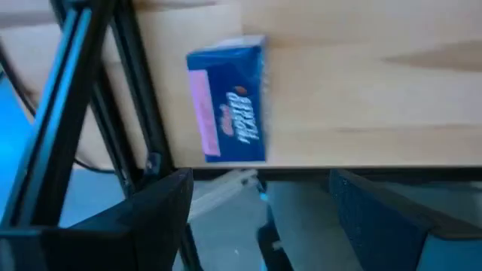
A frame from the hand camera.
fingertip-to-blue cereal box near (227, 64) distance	6.8 cm
